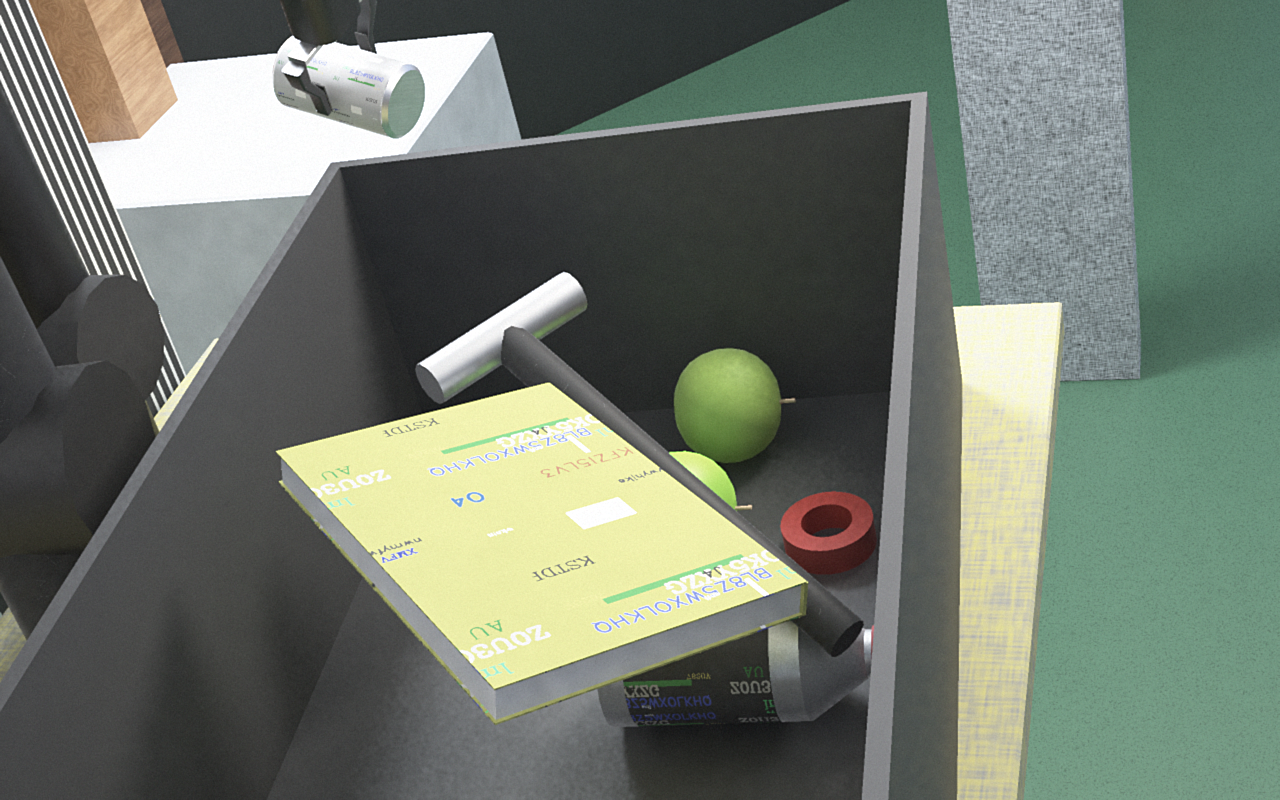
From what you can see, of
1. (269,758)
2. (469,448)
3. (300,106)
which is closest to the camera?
(469,448)

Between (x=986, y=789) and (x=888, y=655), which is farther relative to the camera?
(x=986, y=789)

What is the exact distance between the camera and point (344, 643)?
1097 mm

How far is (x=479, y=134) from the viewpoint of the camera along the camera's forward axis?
218.8 cm

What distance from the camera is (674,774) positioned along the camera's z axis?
947mm

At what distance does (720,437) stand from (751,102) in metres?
2.593

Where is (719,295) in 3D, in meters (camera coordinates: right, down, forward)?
(0.054, -0.071, 1.177)

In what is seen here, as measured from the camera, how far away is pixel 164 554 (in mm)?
907

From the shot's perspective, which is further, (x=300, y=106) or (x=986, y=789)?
(x=300, y=106)

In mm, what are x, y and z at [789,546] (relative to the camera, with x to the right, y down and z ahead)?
(91, 89, 1063)

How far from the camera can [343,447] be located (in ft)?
3.027

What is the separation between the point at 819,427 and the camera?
1184 millimetres

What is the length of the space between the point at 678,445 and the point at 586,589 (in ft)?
1.320

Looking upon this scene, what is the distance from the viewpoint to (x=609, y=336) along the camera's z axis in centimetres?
121.1

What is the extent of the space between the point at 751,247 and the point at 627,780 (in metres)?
0.377

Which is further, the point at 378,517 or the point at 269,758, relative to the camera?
the point at 269,758

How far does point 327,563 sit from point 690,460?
0.241 m

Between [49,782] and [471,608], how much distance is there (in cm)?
20.9

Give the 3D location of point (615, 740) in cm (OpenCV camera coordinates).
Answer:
(-1.4, 19.1, 97.8)

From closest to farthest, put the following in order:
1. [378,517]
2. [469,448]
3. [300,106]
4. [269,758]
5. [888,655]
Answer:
[888,655] → [378,517] → [469,448] → [269,758] → [300,106]

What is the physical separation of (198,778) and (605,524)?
266 millimetres

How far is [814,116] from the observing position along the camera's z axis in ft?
3.573

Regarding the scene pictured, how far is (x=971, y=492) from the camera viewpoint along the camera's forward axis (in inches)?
43.23
